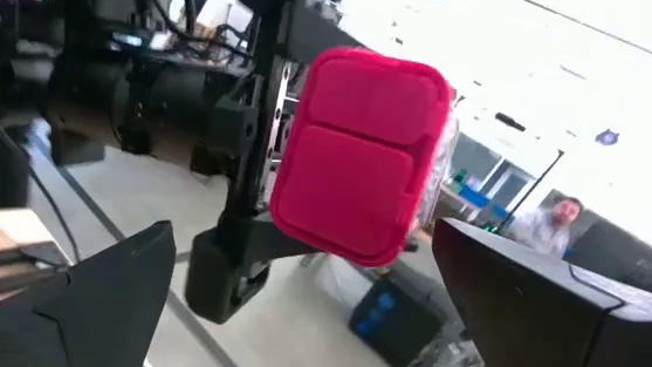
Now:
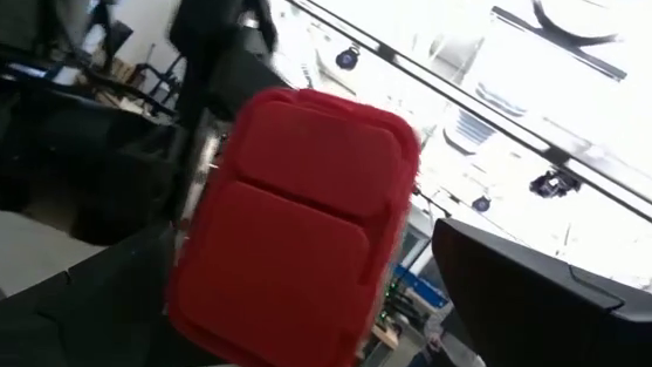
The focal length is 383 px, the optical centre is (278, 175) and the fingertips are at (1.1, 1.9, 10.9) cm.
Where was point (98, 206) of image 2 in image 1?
[207, 147]
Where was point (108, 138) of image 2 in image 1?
[205, 94]
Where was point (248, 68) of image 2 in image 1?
[306, 22]
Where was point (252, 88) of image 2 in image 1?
[312, 41]
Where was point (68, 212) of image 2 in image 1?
[185, 152]
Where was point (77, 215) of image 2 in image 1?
[192, 154]
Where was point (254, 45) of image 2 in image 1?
out of view
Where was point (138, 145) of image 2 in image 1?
[228, 96]
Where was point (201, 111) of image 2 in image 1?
[273, 59]
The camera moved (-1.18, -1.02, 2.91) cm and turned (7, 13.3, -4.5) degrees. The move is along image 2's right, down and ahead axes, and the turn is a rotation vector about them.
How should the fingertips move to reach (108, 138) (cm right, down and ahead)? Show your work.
In image 1: (205, 94)
Lens distortion: small
Corrected for the turn = (205, 94) rotated by (-7, -13.3, 4.5) degrees = (115, 129)
Shift in y = 129 - 138 = -9 px, too small to triangulate
Estimated depth: about 13.1 cm
Right of the camera = (x - centre x) * depth / focal length = (108 - 278) * 13.1 / 383 = -5.8 cm
Down from the camera = (y - centre y) * depth / focal length = (138 - 175) * 13.1 / 383 = -1.3 cm
Offset = (right, down, depth) - fingertips = (-5.8, -1.3, 13.1) - (1.1, 1.9, 10.9) = (-6.9, -3.2, 2.2) cm
Would closing now pinch that exact spot? no
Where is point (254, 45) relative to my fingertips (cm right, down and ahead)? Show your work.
In image 1: out of view, so can't triangulate
Estimated depth: about 13.7 cm
Right of the camera = (x - centre x) * depth / focal length = (254 - 278) * 13.7 / 383 = -0.9 cm
Down from the camera = (y - centre y) * depth / focal length = (45 - 175) * 13.7 / 383 = -4.7 cm
Offset = (right, down, depth) - fingertips = (-0.9, -4.7, 13.7) - (1.1, 1.9, 10.9) = (-2.0, -6.6, 2.8) cm
Would closing now pinch that exact spot? no
